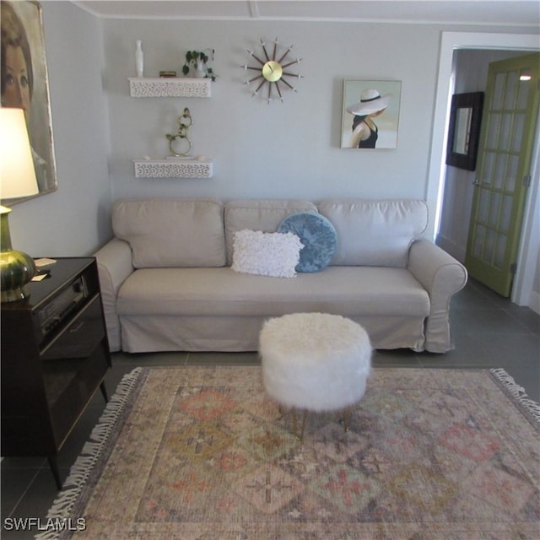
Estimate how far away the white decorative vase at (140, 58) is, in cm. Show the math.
Endpoints: (139, 40), (139, 77)
True size ≈ 27.5 cm
Apparent size = 77 − 40 = 37 px
Focal length ≈ 480 px
Distance = focal length × true size / apparent size = 480 × 27.5 / 37 = 356.8 cm
